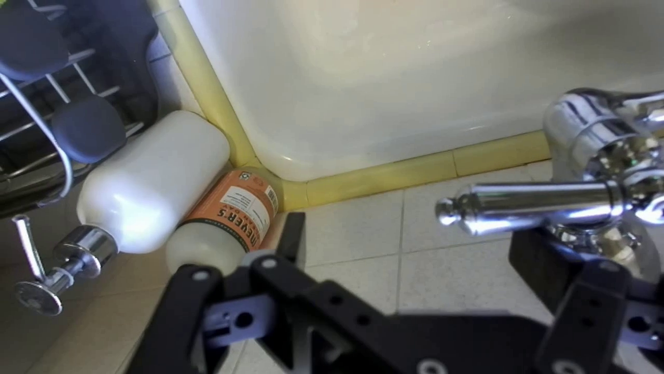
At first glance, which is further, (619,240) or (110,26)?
(110,26)

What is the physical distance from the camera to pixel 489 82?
38.4 cm

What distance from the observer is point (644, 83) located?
1.010ft

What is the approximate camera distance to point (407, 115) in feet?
1.29

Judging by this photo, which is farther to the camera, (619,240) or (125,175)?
(125,175)

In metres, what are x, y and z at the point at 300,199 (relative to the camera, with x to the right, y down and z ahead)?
(-0.037, 0.011, 0.405)

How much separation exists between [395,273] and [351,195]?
0.13m

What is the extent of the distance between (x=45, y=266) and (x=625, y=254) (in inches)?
13.41

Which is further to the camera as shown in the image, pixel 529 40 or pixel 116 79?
pixel 529 40

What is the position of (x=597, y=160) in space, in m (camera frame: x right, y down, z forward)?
(0.104, -0.011, 0.151)

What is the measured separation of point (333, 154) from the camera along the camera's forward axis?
0.40m

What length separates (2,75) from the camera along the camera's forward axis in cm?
22.2

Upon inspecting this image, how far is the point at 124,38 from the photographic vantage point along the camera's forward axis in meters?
0.31

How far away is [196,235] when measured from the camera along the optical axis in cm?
29.4

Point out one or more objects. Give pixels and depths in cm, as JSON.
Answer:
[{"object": "orange-labelled bottle", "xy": [233, 212], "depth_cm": 32.0}, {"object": "white soap bottle", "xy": [155, 176], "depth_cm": 28.2}]

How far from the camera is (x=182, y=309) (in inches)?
3.69

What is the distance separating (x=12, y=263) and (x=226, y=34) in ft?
1.53

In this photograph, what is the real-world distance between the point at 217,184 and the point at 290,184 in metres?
0.08
